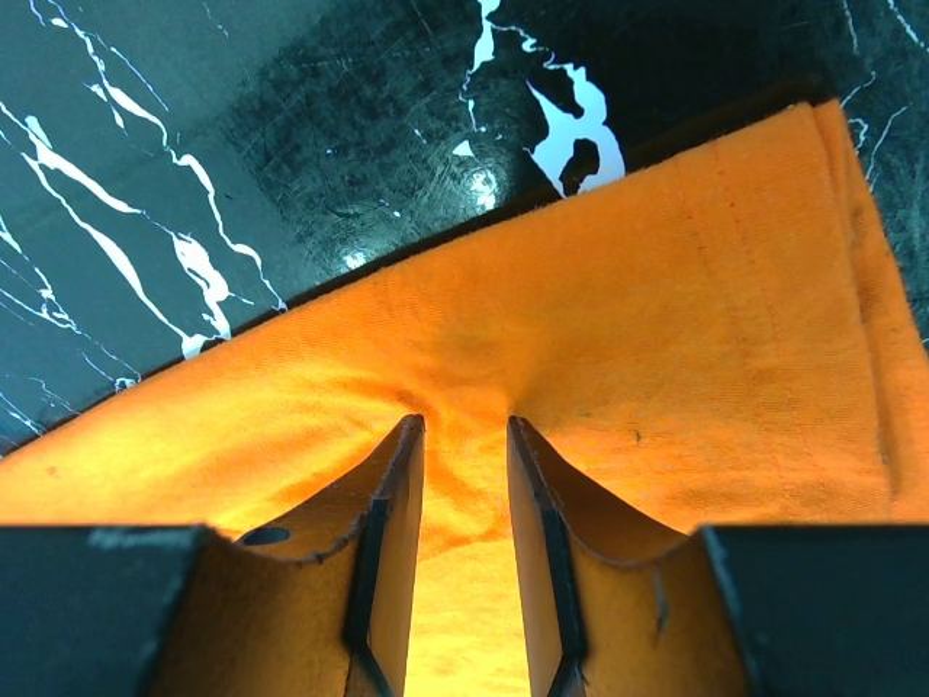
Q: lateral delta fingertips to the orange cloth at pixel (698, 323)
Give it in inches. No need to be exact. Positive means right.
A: 2
